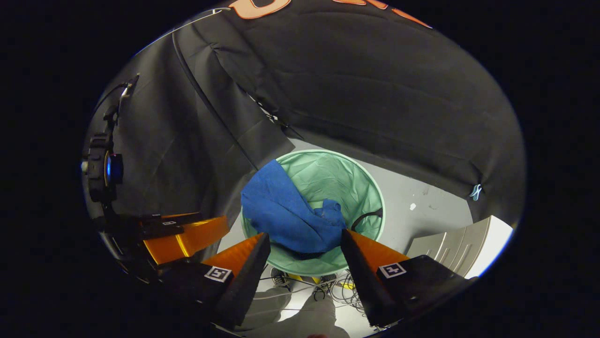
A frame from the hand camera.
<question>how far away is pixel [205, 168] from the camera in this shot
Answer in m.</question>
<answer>Somewhere near 0.753 metres.</answer>
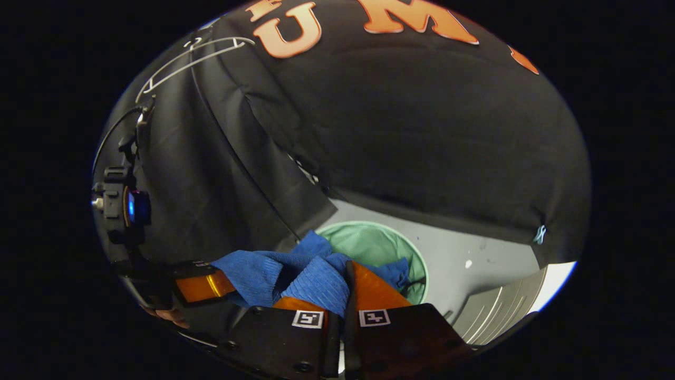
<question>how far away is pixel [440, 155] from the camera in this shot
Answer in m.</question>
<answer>Somewhere near 0.573 metres.</answer>
